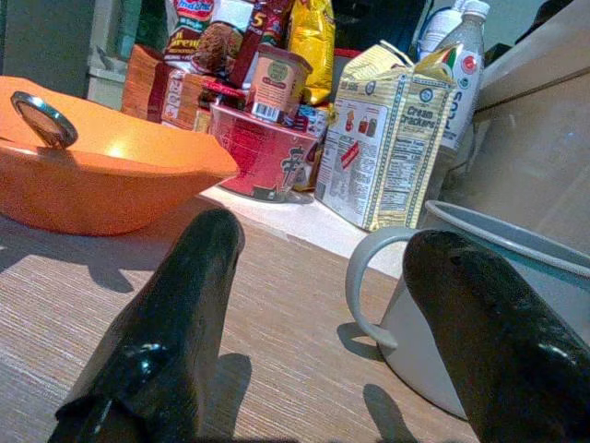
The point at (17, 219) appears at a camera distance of 0.194 metres.
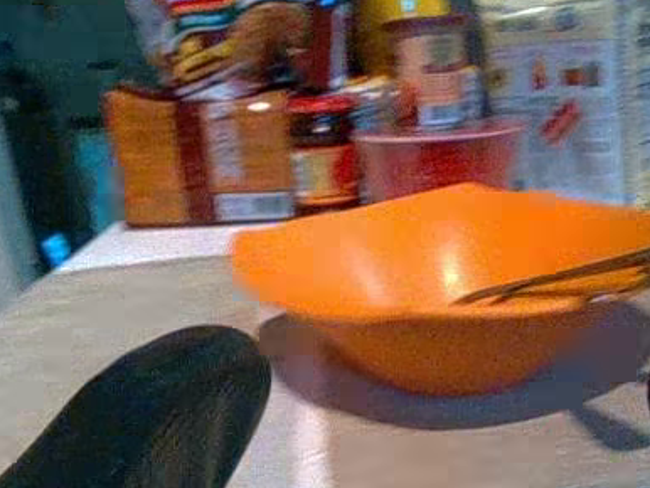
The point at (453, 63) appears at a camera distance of 0.506 metres.
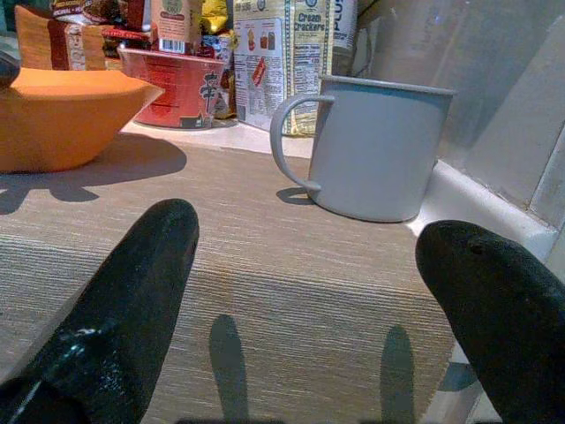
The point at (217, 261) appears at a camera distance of 0.155 metres.
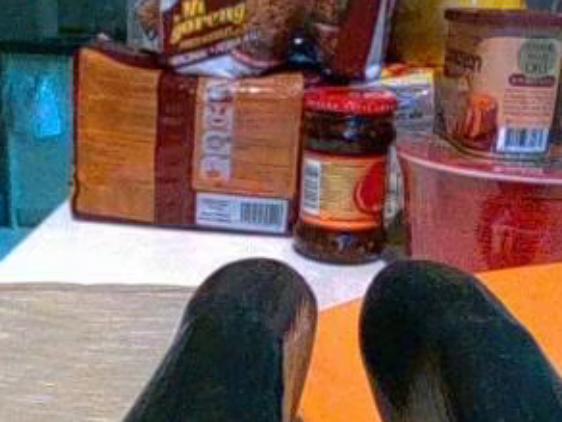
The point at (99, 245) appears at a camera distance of 0.522 metres.
